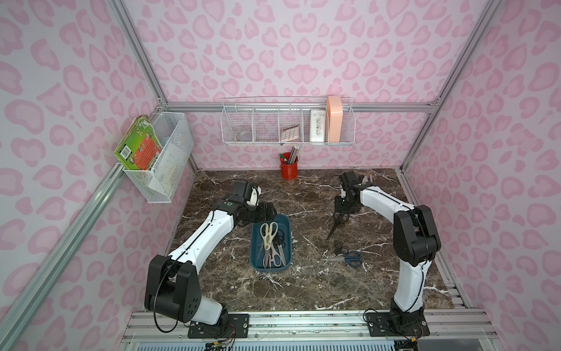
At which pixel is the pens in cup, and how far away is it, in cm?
(294, 153), 113.9 cm
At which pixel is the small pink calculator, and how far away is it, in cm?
(289, 133), 96.1 cm
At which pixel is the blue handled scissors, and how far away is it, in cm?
(341, 254), 91.6 cm
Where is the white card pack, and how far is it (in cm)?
(317, 118), 93.4 cm
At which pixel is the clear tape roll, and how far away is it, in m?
(242, 136), 0.945 m
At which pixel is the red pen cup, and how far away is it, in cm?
(288, 172), 117.4 cm
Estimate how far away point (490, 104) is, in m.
0.748
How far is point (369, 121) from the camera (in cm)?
104.8
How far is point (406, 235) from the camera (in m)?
0.530
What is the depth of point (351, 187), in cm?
76.8
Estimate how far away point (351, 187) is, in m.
0.763
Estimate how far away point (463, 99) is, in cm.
86.1
